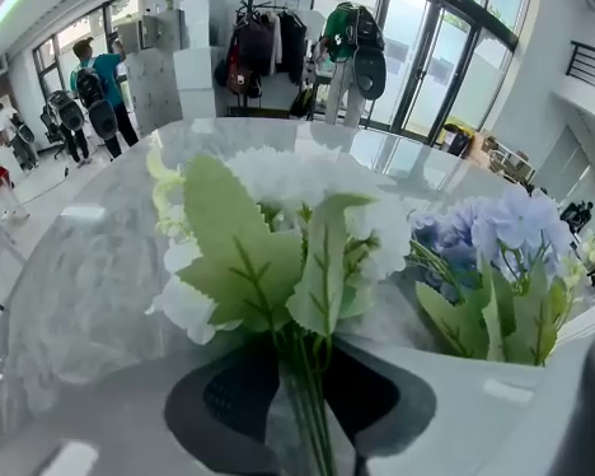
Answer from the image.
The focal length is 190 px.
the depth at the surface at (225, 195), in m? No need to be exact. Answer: About 0.07m.
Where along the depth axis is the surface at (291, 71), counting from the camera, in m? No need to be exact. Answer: About 1.94m.
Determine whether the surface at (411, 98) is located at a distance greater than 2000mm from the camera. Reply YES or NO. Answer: YES.
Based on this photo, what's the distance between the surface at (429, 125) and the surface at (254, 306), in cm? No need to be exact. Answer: About 412cm.
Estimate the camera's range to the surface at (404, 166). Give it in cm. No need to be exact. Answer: About 31cm.
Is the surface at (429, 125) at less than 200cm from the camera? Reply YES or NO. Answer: NO.
